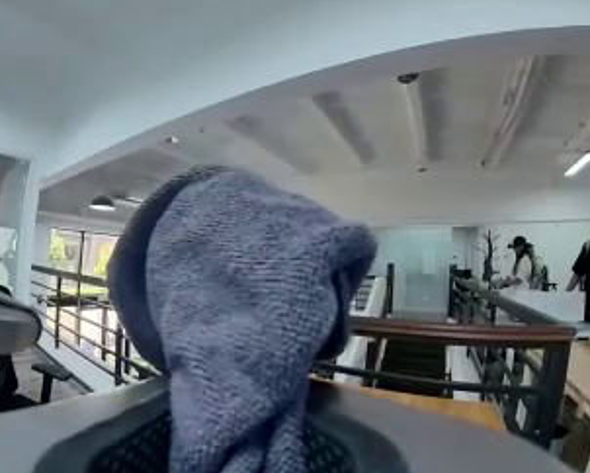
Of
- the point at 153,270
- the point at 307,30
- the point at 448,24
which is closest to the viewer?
the point at 153,270

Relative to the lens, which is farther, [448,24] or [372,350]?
[372,350]

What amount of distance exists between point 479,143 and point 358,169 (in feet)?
7.87

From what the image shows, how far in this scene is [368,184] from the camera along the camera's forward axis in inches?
242.30

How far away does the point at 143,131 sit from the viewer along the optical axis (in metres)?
1.92

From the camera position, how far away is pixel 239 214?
0.09m

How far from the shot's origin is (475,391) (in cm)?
100.5

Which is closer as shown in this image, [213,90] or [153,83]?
[213,90]

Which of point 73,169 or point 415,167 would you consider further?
point 415,167

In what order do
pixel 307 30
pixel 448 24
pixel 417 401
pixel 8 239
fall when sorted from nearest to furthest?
pixel 417 401, pixel 448 24, pixel 307 30, pixel 8 239

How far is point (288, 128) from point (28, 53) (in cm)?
384.5

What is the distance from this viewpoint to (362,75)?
1.35m

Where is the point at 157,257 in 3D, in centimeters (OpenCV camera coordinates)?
(-4.6, 0.7, 9.1)

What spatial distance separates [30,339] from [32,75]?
416.8 centimetres

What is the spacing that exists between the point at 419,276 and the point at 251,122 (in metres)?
4.37

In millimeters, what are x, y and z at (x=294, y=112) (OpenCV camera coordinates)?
(28, -1863, 4254)

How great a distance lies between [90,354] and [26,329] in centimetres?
294.0

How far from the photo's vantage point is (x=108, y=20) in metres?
2.13

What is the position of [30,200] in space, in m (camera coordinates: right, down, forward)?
(-3.177, -0.421, 2.664)

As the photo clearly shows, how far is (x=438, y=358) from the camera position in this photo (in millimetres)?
4643

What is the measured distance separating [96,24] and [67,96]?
1094 mm

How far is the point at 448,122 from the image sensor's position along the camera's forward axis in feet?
14.29

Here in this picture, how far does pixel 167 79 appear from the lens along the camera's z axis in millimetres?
1864
